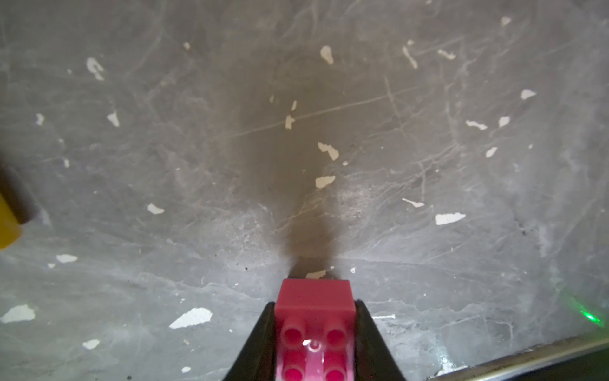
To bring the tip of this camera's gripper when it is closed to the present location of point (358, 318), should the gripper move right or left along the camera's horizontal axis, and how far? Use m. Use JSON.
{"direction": "right", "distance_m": 0.017}

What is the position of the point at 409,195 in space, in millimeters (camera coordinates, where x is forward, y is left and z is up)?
(109, -50, -2)

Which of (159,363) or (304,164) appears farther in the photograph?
(159,363)

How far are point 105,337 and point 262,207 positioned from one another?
0.126 metres

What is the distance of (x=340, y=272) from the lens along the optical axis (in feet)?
0.408

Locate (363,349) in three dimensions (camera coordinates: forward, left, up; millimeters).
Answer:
(72, -17, -49)

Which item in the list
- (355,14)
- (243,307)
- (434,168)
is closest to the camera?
(355,14)

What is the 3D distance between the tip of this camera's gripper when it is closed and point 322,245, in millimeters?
32

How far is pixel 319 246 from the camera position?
11.6 cm

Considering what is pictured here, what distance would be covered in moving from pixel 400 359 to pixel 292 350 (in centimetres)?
12.3

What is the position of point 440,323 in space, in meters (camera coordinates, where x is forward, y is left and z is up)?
(0.149, -0.089, -0.086)

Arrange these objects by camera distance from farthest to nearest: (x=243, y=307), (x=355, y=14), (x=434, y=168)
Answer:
1. (x=243, y=307)
2. (x=434, y=168)
3. (x=355, y=14)

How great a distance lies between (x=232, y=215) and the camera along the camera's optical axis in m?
0.105

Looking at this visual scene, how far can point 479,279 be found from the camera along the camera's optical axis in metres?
0.136

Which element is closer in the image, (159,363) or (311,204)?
(311,204)

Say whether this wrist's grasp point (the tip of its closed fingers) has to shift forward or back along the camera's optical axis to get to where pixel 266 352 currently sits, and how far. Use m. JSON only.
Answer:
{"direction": "back", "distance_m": 0.022}

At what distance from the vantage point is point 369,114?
93mm

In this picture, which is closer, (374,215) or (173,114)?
(173,114)

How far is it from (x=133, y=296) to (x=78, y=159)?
7.3cm

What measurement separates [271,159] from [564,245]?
182mm

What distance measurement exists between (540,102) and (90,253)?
8.83 inches

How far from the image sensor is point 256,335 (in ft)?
0.245

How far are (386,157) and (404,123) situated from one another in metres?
0.015

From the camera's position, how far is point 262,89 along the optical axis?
0.282 ft

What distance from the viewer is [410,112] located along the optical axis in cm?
9.4

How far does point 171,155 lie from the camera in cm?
9.2

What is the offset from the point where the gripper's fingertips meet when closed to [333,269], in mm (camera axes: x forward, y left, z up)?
(28, -12, 9)
